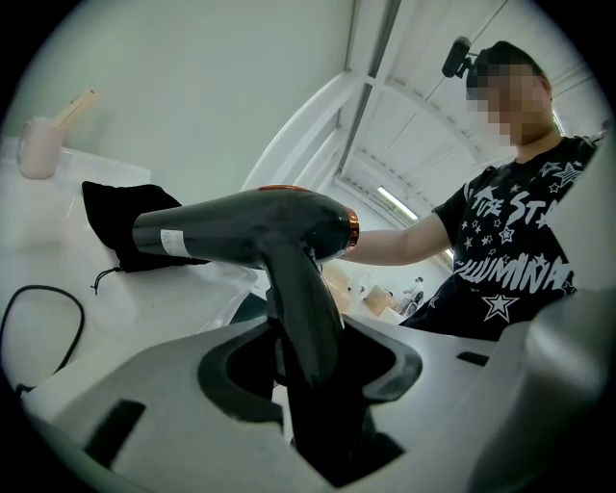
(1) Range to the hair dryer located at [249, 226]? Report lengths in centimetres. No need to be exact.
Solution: 11
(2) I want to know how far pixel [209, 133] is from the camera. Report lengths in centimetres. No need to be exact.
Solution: 53
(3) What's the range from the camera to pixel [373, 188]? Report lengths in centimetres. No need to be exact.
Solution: 377
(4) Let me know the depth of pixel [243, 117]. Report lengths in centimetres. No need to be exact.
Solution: 65
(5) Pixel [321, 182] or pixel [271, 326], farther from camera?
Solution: pixel [321, 182]
